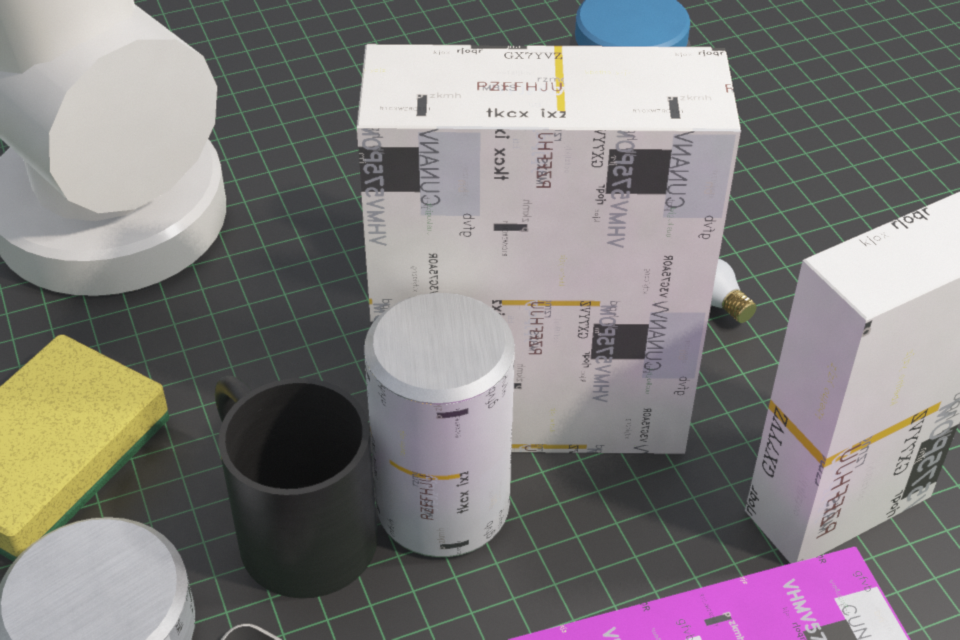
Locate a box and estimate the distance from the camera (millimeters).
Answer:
(558, 219), 626 millimeters

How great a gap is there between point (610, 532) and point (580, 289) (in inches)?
5.14

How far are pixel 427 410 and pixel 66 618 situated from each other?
0.607 feet

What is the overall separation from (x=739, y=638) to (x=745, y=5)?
54.0 centimetres

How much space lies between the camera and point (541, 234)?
63.2 centimetres

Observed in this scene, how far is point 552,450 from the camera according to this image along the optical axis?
0.741 meters

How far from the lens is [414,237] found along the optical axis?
2.080 ft

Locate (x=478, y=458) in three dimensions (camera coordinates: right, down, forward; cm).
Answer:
(-0.1, 6.2, 64.6)

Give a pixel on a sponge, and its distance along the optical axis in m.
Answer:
[67, 436], 0.715 m

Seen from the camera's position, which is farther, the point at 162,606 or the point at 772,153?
the point at 772,153

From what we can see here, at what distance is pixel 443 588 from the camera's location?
2.250 feet

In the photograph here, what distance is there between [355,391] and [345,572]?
0.123m

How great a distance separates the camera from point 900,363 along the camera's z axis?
0.609m

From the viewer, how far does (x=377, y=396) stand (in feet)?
2.063

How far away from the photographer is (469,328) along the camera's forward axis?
2.085ft

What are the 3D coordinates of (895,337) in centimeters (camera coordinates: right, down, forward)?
(17.1, 0.7, 59.1)

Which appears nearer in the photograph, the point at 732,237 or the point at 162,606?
the point at 162,606

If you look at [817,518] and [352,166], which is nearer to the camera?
[817,518]

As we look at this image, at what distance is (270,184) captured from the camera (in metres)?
0.887
